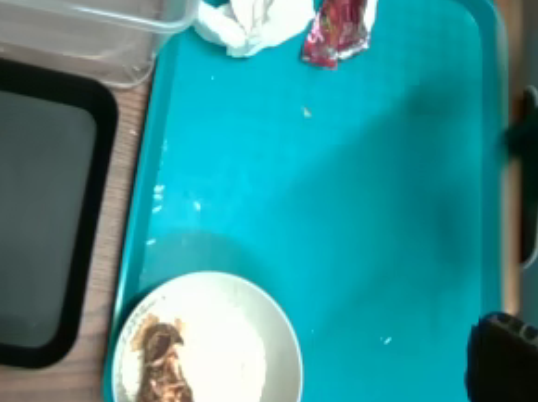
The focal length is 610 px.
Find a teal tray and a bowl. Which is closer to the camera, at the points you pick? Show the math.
Teal tray: at (316, 189), depth ≈ 46.5 cm
Bowl: at (175, 288), depth ≈ 40.8 cm
Comparison: 40.8 < 46.5
Closer: bowl
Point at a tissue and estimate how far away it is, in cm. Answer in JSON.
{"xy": [266, 13], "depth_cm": 45.9}
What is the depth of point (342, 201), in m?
0.467
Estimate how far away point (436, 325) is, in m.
0.458
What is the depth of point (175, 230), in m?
0.429
